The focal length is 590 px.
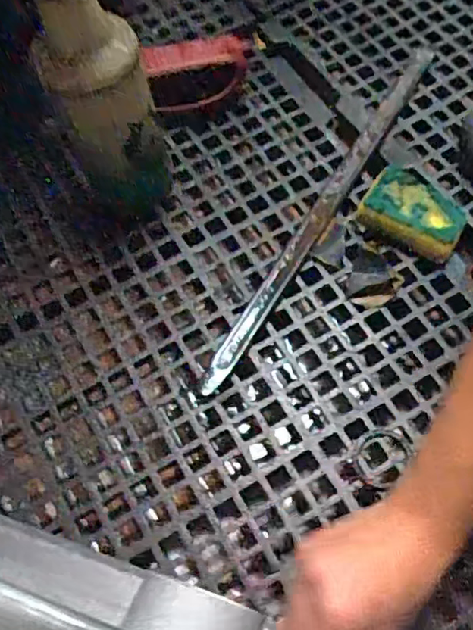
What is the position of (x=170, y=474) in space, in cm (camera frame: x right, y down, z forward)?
(-5.4, 13.4, 49.5)

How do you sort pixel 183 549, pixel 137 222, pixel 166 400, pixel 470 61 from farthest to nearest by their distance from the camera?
pixel 470 61 → pixel 137 222 → pixel 166 400 → pixel 183 549

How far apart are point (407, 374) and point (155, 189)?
0.307 metres

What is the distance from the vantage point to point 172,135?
644mm

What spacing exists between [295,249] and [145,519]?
28.0 centimetres

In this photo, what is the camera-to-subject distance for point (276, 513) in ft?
1.532

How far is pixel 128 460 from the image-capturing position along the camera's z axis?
20.00 inches

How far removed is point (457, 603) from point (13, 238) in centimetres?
50.2

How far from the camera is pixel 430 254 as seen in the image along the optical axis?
1.801 ft

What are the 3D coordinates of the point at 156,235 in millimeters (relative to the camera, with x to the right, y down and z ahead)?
(-77, -77, 592)

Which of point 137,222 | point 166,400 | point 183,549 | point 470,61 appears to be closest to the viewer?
point 183,549

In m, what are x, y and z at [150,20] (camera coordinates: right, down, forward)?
(-0.102, -0.353, 0.742)

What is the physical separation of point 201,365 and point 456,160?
347 millimetres

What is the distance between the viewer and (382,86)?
66.4 cm

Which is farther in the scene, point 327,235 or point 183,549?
point 327,235

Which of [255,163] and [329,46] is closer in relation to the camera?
[255,163]

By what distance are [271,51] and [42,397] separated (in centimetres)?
46.6

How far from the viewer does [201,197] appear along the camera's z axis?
0.621 m

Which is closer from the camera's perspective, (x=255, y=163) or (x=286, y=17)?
(x=255, y=163)

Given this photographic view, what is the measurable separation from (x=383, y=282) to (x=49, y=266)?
0.319 metres

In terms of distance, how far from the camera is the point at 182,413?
0.515 metres

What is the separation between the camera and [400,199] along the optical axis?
564mm

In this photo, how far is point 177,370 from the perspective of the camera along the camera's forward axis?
0.534 metres
